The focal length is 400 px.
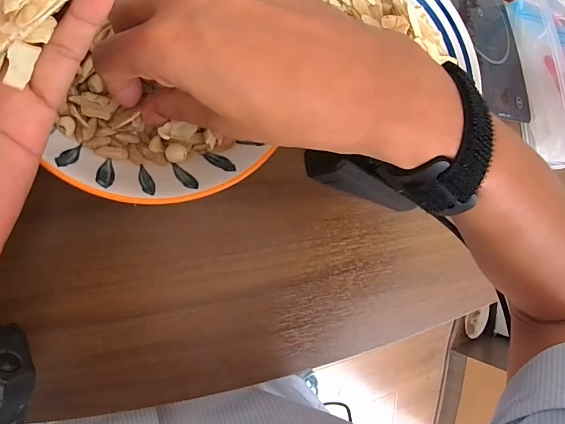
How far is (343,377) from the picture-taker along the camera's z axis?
1374 mm

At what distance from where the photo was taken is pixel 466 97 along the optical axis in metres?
0.162

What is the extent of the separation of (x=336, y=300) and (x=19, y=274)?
22.8 cm

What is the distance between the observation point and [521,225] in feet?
0.584

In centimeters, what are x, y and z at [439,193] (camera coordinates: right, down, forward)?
(7.0, -0.9, 16.7)

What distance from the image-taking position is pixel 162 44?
13.9cm

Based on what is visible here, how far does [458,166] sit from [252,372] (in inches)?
7.99

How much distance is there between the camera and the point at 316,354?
30.1cm

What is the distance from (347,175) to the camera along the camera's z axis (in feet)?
0.667

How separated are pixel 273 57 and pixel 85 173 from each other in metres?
0.108

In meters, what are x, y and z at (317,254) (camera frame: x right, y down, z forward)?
(0.027, 0.031, 0.297)

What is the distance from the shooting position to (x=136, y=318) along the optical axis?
232mm

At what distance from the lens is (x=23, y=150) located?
0.132 metres

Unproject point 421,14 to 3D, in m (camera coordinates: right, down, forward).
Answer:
(0.132, -0.171, 0.309)

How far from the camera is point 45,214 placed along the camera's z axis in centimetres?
21.1

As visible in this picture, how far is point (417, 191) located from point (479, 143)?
0.117 ft
